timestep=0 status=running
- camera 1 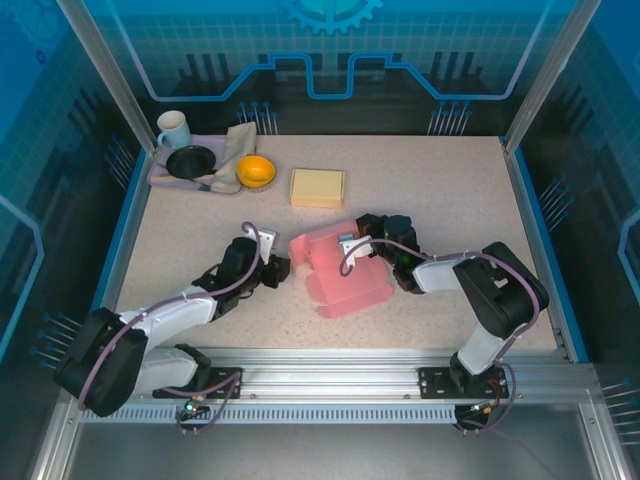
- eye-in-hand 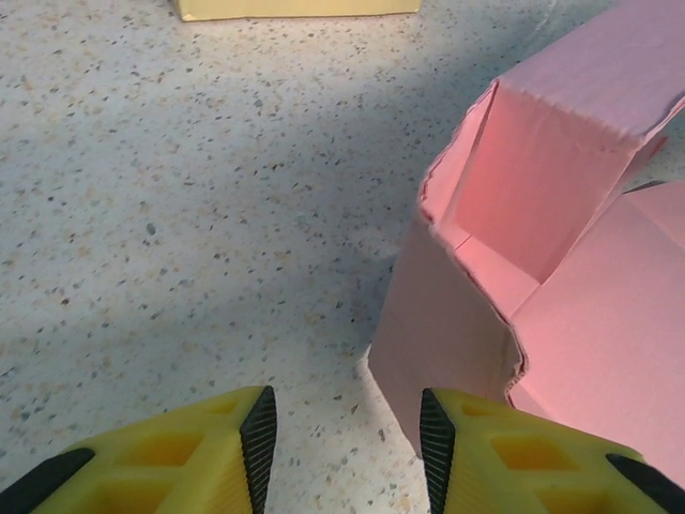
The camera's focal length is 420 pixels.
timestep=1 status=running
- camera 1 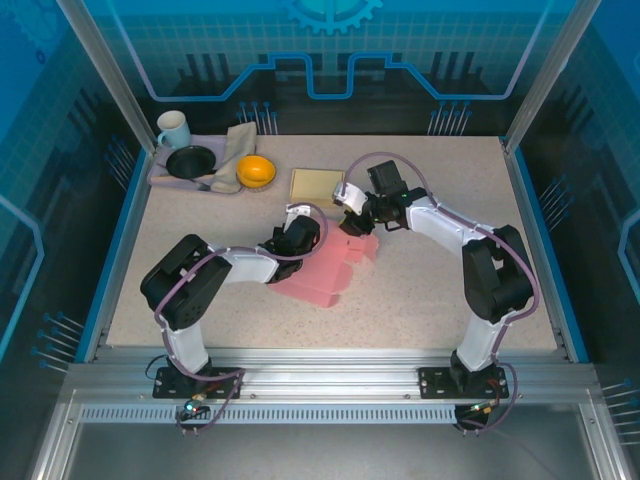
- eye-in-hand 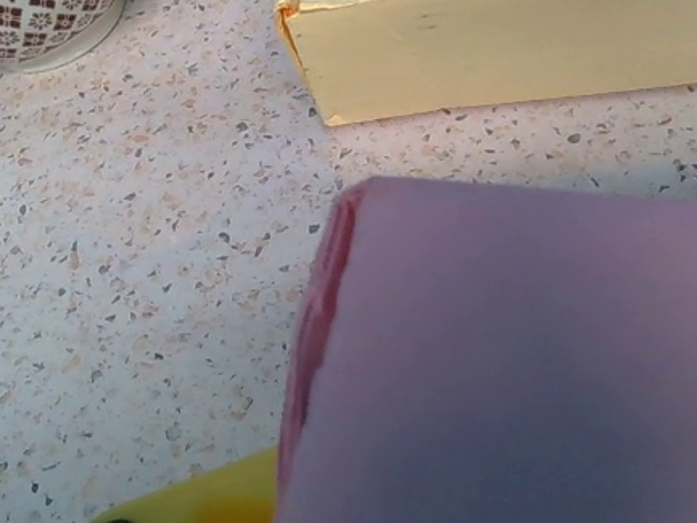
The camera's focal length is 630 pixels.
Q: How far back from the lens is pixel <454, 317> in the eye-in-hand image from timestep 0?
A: The camera sees pixel <454, 317> in the eye-in-hand image from timestep 0 at a depth of 3.9 inches.
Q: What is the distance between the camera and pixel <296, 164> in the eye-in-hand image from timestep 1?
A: Pixel <296, 164> in the eye-in-hand image from timestep 1 sits 7.1 inches from the camera.
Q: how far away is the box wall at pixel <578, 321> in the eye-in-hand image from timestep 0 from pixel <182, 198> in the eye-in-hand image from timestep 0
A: The segment joining pixel <182, 198> in the eye-in-hand image from timestep 0 and the box wall at pixel <578, 321> in the eye-in-hand image from timestep 0 has a length of 7.6 inches.
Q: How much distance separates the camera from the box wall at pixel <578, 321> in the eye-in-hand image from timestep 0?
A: The camera sees the box wall at pixel <578, 321> in the eye-in-hand image from timestep 0 at a depth of 7.9 inches.
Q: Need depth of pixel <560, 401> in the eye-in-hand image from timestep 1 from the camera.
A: The image puts pixel <560, 401> in the eye-in-hand image from timestep 1 at a depth of 1.6 inches.
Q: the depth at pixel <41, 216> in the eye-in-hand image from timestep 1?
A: In camera coordinates, pixel <41, 216> in the eye-in-hand image from timestep 1 has a depth of 7.7 inches.
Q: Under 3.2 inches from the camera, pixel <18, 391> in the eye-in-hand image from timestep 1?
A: nope
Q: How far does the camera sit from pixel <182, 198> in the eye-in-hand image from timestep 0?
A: In camera coordinates, pixel <182, 198> in the eye-in-hand image from timestep 0 has a depth of 7.1 inches.
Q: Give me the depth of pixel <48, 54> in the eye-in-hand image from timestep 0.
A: Judging by eye, pixel <48, 54> in the eye-in-hand image from timestep 0 is 7.7 inches from the camera.
